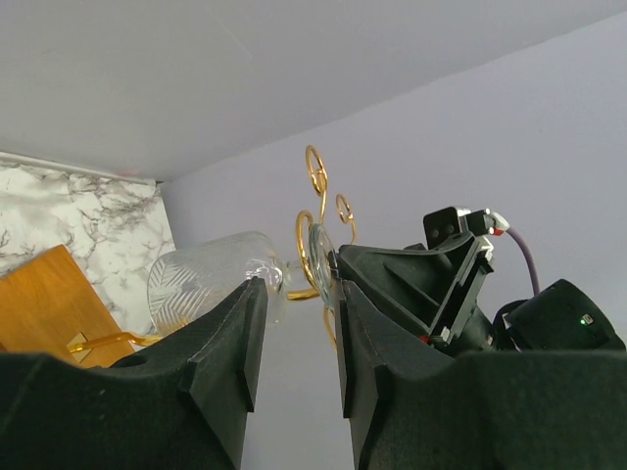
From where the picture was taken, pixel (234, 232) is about 69.5 centimetres away.
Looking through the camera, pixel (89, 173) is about 54.2 centimetres away.
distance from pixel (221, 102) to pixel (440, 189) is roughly 35.0 centimetres
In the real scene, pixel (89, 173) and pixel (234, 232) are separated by 24.6 centimetres, point to point.
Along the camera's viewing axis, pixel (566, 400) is 3.1 centimetres out.
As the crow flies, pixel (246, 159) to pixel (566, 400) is 68.9 centimetres.
